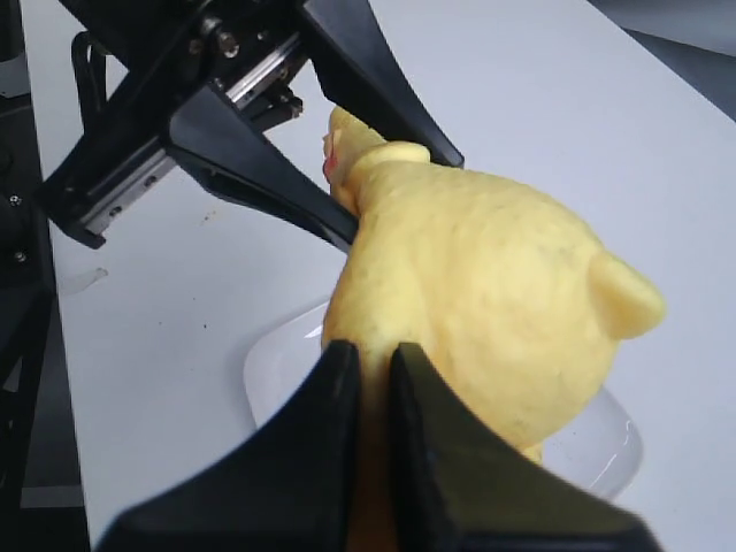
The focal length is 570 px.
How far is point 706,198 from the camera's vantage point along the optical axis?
0.559m

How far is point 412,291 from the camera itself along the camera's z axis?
13.3cm

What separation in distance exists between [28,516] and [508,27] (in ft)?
2.366

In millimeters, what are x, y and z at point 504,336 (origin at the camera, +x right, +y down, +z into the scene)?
(33, 20, 136)

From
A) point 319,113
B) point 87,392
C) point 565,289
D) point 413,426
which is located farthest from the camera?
point 319,113

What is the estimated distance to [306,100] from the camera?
0.657 meters

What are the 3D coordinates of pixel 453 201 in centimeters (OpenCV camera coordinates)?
(2.3, -1.3, 14.9)

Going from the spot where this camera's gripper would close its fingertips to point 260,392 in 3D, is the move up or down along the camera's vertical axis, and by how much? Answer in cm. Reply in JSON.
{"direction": "down", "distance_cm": 7.7}

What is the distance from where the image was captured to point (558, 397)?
0.141m

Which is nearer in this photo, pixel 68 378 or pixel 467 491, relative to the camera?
pixel 467 491

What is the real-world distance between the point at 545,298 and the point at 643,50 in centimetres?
68.2

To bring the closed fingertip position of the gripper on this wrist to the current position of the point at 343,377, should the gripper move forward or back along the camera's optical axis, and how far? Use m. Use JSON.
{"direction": "back", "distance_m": 0.023}

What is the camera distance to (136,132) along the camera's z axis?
0.183 metres

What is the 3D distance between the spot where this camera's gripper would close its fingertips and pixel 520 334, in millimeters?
42

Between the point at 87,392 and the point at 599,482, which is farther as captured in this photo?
the point at 87,392

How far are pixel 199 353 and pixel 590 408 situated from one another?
314 millimetres

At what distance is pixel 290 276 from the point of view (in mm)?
516

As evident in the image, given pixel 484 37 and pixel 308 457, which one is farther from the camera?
pixel 484 37

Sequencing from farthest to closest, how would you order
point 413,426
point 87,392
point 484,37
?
point 484,37 > point 87,392 > point 413,426

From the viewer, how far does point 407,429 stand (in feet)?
0.274

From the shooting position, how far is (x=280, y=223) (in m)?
0.552

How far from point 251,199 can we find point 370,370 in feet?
0.355

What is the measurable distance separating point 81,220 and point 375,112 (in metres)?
0.105

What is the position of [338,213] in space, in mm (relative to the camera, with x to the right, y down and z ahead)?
(-9, -12, 176)

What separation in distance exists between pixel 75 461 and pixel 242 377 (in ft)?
0.465

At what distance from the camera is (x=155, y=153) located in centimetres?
18.4

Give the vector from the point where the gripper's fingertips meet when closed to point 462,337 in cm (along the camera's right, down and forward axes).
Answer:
(2.1, -1.4, 1.5)
